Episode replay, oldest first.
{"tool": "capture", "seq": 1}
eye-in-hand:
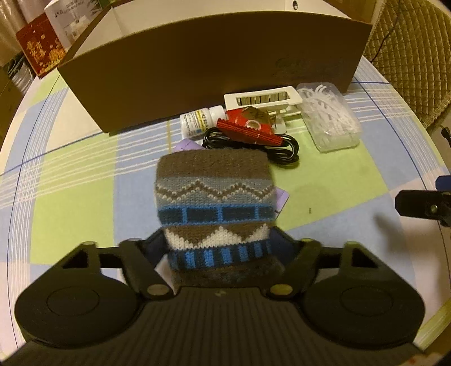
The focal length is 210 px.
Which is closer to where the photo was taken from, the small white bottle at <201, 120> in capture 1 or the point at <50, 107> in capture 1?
small white bottle at <201, 120> in capture 1
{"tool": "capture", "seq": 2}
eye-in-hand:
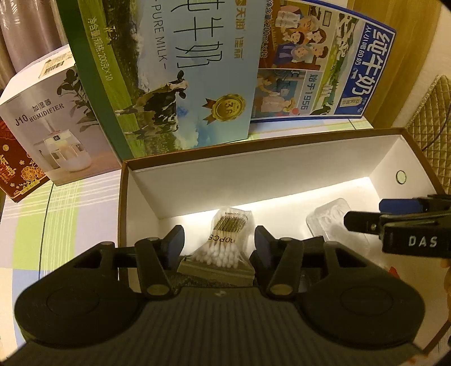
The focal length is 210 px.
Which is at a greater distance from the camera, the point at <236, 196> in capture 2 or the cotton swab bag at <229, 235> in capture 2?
point at <236, 196> in capture 2
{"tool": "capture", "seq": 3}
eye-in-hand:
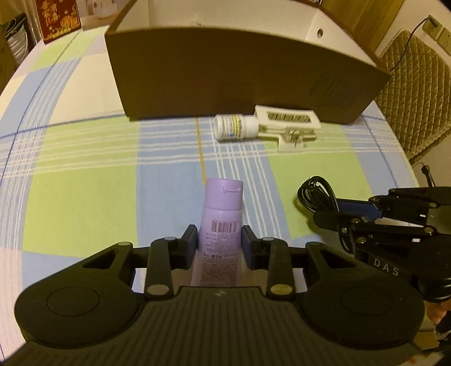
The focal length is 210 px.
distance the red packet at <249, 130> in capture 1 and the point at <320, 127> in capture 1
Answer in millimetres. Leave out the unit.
92
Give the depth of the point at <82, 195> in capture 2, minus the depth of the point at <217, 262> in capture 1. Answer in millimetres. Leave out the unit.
145
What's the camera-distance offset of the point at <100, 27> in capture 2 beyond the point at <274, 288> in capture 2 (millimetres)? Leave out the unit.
70
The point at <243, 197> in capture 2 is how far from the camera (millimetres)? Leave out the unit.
248
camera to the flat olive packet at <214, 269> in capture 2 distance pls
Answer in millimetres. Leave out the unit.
188
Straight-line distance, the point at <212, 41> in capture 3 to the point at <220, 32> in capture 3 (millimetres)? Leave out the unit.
11
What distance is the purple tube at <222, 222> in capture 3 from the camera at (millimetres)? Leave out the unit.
138
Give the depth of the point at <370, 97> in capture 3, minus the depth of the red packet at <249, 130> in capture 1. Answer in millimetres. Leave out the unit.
67
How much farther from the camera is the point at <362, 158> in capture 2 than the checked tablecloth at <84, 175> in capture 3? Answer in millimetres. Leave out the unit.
34
